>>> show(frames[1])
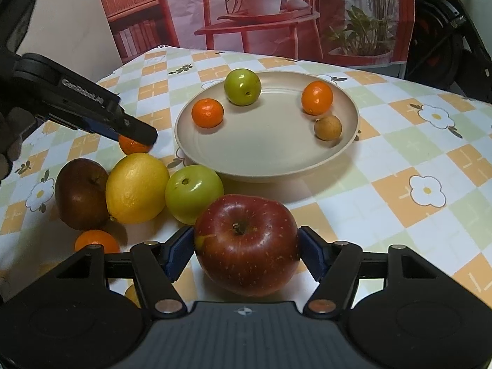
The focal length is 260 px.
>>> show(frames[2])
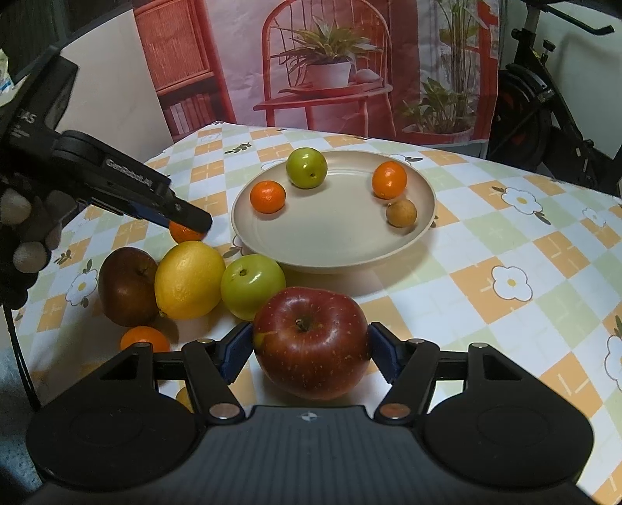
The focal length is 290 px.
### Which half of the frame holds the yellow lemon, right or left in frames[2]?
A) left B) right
A

